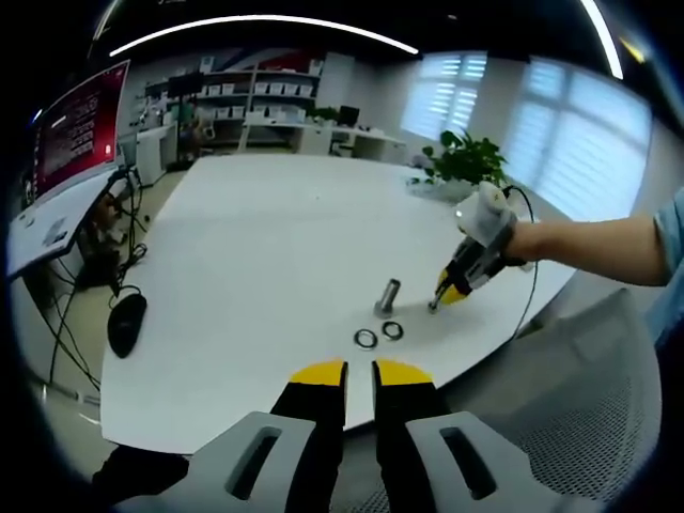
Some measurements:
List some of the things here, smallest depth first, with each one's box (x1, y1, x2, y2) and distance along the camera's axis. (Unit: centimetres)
1. metal bolt: [374, 279, 401, 320], 35.5 cm
2. white desk: [102, 155, 533, 453], 37.7 cm
3. green potted plant: [408, 130, 506, 202], 85.5 cm
4. white desk: [238, 119, 406, 165], 275.5 cm
5. green potted plant: [307, 106, 339, 124], 298.8 cm
6. black computer monitor: [338, 106, 359, 127], 337.2 cm
7. gray shelving unit: [145, 66, 321, 146], 344.7 cm

